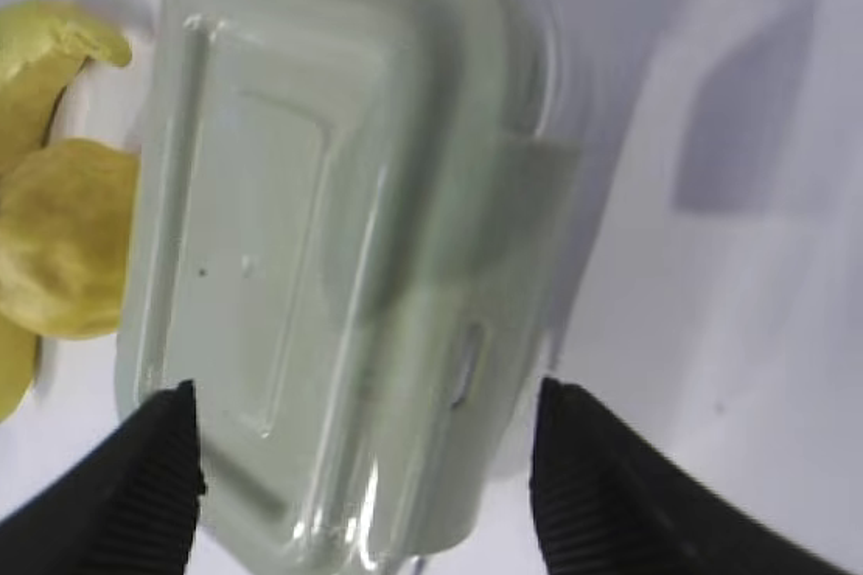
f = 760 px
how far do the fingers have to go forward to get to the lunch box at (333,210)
approximately 3.7 centimetres

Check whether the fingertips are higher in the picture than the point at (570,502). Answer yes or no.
yes

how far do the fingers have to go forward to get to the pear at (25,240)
approximately 12.1 centimetres

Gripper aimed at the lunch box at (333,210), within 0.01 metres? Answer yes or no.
no

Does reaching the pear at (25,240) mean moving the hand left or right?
left

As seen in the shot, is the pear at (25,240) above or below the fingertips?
above

